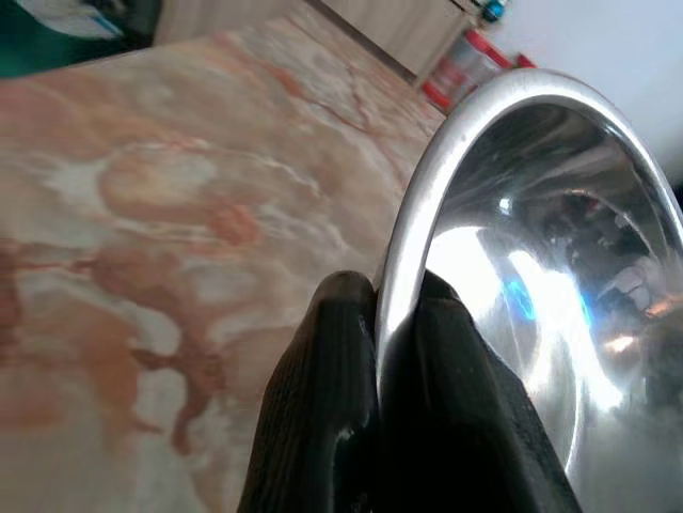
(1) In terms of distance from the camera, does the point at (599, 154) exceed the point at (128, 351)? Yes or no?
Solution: no
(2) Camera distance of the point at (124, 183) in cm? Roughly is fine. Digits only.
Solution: 27
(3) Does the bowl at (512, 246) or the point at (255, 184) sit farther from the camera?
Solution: point at (255, 184)
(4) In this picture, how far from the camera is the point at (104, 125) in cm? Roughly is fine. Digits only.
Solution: 29
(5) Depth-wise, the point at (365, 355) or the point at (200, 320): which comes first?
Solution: point at (365, 355)
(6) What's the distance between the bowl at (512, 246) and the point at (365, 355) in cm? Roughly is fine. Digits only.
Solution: 12
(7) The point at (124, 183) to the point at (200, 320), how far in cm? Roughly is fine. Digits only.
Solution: 11
